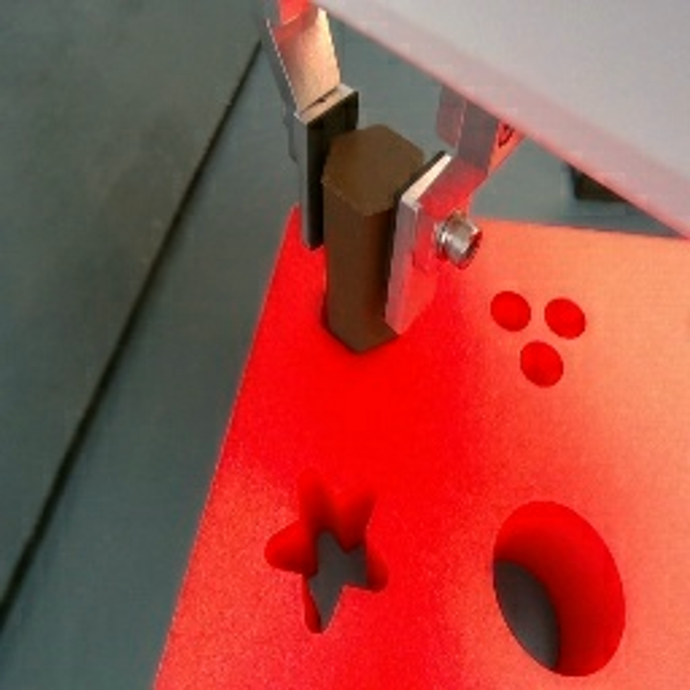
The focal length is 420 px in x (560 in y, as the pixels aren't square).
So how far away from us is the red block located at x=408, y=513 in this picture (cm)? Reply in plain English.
Roughly 13.0cm.
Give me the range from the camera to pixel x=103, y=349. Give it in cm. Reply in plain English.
21.3cm.
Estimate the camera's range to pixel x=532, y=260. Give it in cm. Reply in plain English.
The camera is 17.2cm from pixel x=532, y=260.
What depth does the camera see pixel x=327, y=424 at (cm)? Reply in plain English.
Looks like 14.5cm.
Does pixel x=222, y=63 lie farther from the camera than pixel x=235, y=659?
yes
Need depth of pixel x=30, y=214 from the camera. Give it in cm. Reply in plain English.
Its depth is about 20.0cm.
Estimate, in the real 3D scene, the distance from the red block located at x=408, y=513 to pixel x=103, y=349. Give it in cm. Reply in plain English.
I get 16.7cm.
